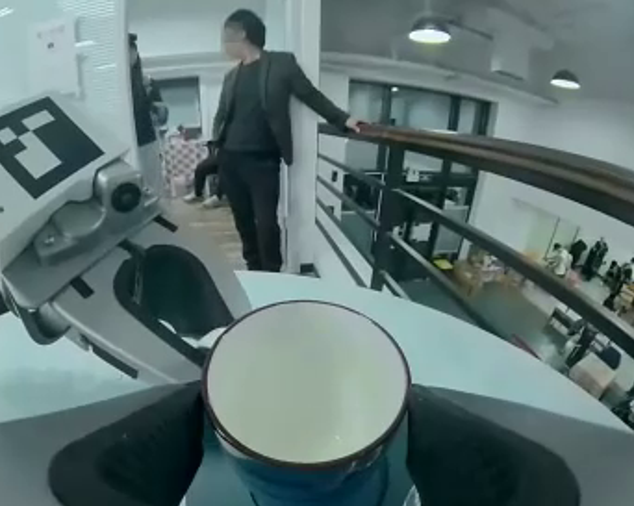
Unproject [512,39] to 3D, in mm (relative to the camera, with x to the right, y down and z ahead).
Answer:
(2636, -2826, 2795)

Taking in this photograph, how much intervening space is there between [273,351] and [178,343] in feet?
0.187

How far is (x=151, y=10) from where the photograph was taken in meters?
2.850

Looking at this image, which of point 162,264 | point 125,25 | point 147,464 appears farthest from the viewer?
point 125,25

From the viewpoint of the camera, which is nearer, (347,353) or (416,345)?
(347,353)

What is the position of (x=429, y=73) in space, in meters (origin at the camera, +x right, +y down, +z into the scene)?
(1.955, -3.087, 4.207)

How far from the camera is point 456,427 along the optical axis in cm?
6.5

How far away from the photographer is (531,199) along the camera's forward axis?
538.8 cm

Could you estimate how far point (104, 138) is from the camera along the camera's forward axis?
13.1cm

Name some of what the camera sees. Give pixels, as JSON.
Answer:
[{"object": "railing", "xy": [605, 188]}]

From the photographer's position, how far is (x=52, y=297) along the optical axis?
10.2 cm

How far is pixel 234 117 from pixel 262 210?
0.544 metres

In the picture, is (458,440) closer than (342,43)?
Yes

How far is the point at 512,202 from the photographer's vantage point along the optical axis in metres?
5.791

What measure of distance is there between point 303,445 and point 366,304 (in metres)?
0.324

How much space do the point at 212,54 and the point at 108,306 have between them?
4610 mm

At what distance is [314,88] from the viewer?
4.367 feet

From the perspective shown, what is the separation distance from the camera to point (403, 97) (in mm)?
4969
